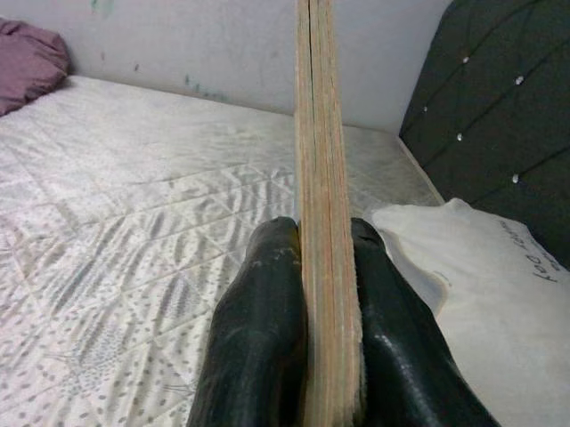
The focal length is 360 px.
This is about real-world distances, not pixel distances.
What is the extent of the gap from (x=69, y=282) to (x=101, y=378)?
17.8 centimetres

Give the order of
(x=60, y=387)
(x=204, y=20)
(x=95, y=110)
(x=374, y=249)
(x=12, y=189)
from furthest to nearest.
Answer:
(x=204, y=20) > (x=95, y=110) > (x=12, y=189) > (x=60, y=387) > (x=374, y=249)

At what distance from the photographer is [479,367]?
0.40 m

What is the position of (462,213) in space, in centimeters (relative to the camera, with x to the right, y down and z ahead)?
(31.3, 0.4, 63.9)

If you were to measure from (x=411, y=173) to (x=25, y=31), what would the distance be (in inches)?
53.10

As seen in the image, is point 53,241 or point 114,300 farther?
point 53,241

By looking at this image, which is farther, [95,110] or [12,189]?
[95,110]

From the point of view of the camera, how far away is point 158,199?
77.0 cm

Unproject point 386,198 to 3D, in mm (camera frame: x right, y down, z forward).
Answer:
(264, -34, 956)

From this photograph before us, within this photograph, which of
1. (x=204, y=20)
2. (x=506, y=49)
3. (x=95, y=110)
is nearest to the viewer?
(x=506, y=49)

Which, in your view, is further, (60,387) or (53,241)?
(53,241)

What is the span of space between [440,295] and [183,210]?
20.29 inches

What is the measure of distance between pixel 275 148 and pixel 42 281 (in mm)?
712

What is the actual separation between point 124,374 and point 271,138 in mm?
845

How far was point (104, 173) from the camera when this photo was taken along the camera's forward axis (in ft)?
2.69

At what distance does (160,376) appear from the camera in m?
0.45

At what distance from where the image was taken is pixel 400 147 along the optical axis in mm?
1288

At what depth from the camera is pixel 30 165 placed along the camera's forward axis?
792 millimetres

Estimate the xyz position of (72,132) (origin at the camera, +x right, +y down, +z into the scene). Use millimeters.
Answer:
(-562, -209, 952)

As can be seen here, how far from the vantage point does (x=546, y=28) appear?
2.440ft

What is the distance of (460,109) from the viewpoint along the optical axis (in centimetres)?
99.8

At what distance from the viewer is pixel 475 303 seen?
0.46m

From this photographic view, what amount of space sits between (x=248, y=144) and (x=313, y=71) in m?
1.01
